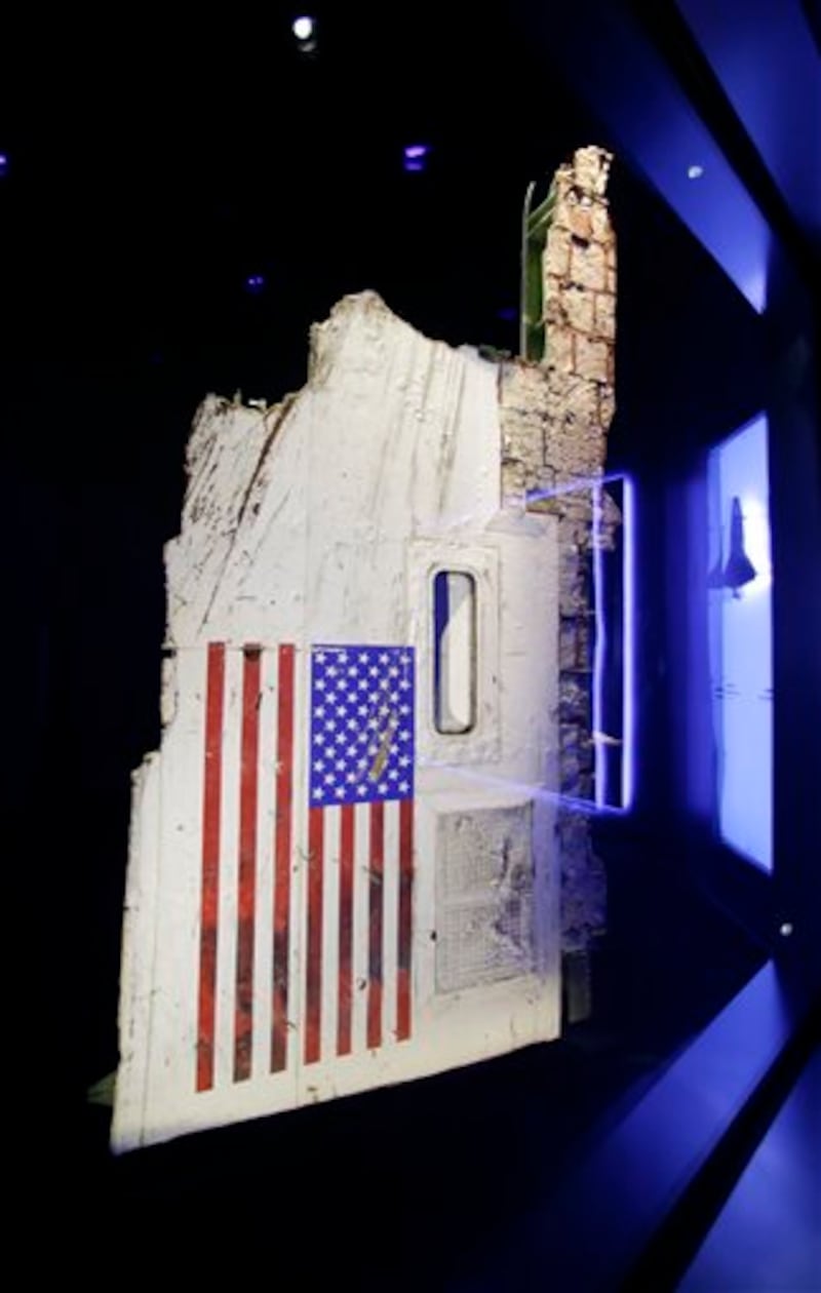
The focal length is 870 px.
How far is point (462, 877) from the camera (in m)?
4.278
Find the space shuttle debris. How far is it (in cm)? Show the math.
Position in the image: (368, 716)
Opposite edges: (268, 1112), (586, 150)
Span in the image = √((586 - 268)² + (1112 - 150)²) = 1013 px
Physical span ≈ 465.2 cm
Depth = focal length × physical span / span in the image = 870 × 465.2 / 1013 = 399.5 cm
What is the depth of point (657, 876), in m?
4.820
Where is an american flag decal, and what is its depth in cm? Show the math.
Position in the image: (310, 829)
Opposite edges: (291, 1065), (322, 647)
Span in the image = √((322 - 291)² + (1065 - 647)²) = 419 px
Physical span ≈ 186.7 cm
Depth = focal length × physical span / span in the image = 870 × 186.7 / 419 = 387.7 cm
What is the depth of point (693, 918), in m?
5.036
